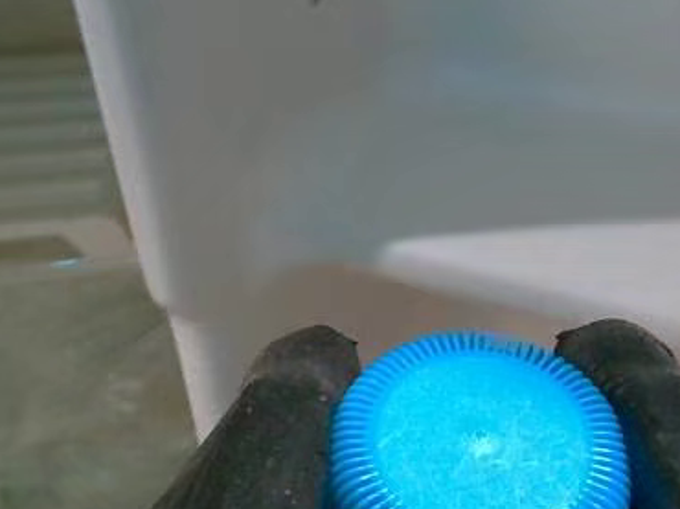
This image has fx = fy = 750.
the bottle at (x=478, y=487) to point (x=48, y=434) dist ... 45cm
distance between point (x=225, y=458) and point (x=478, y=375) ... 3cm
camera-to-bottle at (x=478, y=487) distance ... 7cm
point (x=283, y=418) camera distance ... 7cm
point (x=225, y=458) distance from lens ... 7cm
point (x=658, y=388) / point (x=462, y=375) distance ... 2cm
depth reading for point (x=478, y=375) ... 8cm
